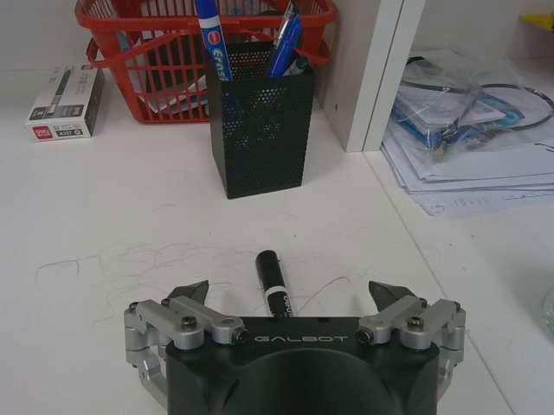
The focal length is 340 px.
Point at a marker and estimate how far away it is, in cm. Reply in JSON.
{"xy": [270, 274], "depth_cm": 23.7}
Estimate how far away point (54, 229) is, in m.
0.28
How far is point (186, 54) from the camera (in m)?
0.33
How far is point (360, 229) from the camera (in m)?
0.29
